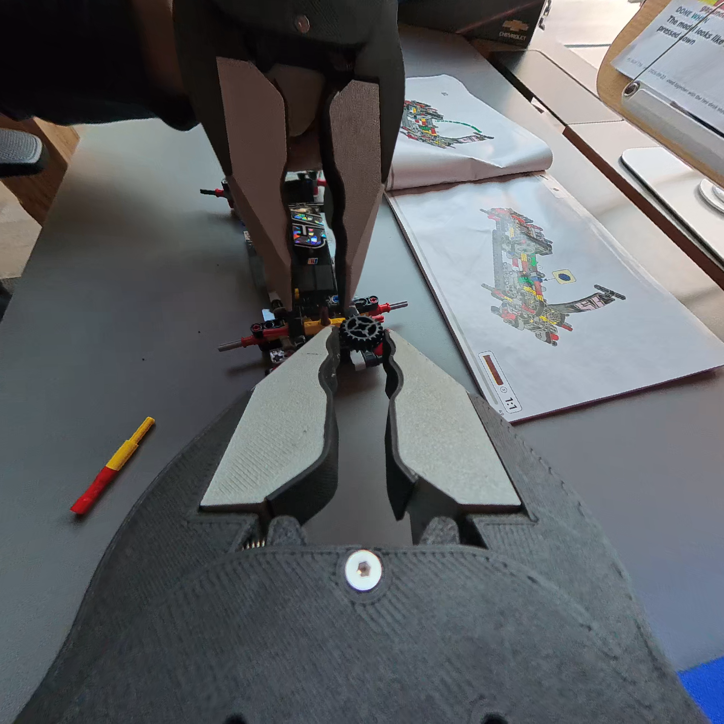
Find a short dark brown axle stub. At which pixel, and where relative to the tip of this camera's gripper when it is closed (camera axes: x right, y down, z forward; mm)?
(324,315), offset (-21, -12, 18)

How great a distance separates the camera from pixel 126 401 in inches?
7.70

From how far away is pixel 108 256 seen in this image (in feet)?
0.843

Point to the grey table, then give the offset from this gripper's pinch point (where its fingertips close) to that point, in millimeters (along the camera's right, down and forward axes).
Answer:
(117,313), offset (-184, -22, 76)

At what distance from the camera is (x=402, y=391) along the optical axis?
3.74 inches

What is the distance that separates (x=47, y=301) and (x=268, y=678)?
1.021ft

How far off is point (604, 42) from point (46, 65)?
415.2cm

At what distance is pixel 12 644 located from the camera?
0.137 meters

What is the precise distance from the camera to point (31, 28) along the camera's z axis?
0.606ft

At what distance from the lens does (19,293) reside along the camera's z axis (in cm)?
23.4

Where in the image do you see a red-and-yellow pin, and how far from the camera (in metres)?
(113,466), 0.170 metres

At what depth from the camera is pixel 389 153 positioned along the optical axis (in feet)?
0.486

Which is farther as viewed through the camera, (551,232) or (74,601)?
(551,232)

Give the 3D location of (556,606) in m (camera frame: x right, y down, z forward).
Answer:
(0.029, 0.037, 0.046)

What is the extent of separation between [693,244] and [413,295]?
0.959ft

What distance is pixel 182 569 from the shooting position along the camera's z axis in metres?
0.053

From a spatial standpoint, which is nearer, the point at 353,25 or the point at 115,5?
the point at 353,25

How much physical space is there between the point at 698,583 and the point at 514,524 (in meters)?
0.194

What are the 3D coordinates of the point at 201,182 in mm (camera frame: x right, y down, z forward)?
(-165, -185, 312)

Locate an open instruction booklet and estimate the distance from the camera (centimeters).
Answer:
(587, 352), 22.5 centimeters

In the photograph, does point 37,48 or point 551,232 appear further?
point 551,232
